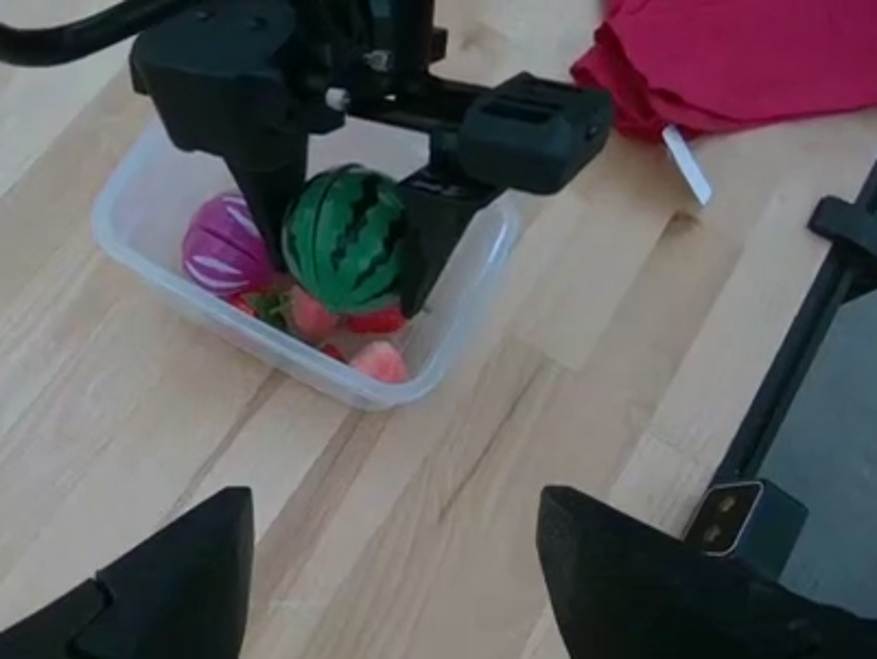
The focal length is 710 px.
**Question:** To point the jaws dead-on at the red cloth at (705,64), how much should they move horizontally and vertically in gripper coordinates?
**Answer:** 214 mm to the right; 102 mm up

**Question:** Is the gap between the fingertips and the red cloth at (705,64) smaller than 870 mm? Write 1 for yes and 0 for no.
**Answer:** 1

